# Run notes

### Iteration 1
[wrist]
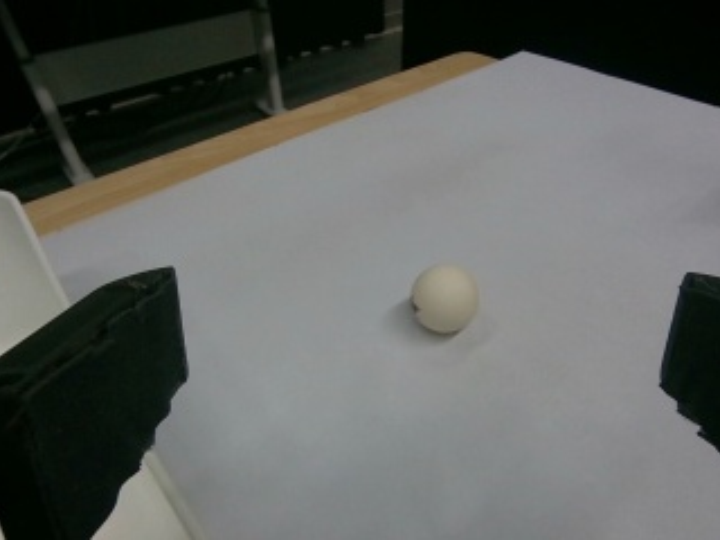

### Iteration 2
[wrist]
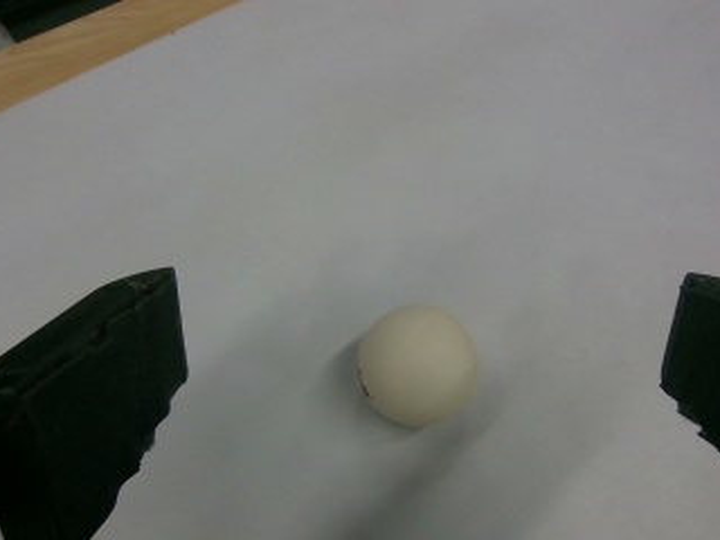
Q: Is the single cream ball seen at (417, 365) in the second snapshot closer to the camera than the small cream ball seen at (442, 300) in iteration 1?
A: Yes.
